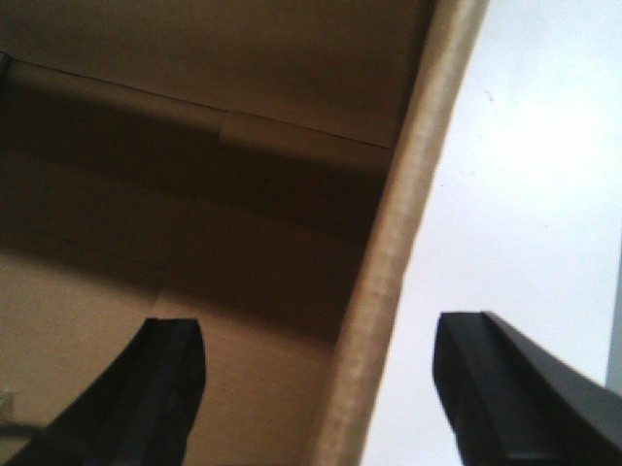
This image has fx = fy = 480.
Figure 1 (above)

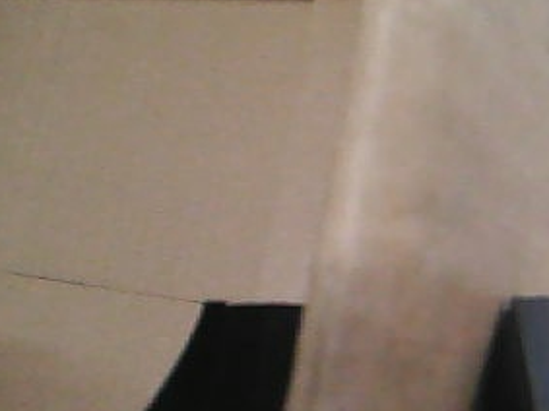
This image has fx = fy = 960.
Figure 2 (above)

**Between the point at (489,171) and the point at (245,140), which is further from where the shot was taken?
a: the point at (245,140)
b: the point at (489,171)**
a: the point at (245,140)

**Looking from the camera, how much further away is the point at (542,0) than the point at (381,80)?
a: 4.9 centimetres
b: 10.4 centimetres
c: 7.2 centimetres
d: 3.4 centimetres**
d: 3.4 centimetres

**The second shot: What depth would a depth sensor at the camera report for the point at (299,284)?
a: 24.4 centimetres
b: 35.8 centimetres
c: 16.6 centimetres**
b: 35.8 centimetres

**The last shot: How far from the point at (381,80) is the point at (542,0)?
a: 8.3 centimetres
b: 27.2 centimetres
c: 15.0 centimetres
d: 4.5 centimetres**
d: 4.5 centimetres

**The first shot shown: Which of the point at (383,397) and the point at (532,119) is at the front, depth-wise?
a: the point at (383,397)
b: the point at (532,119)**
a: the point at (383,397)

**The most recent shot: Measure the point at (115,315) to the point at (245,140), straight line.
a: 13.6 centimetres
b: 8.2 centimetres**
b: 8.2 centimetres

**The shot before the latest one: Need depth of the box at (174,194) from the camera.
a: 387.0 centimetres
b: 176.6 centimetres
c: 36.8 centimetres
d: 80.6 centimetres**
c: 36.8 centimetres

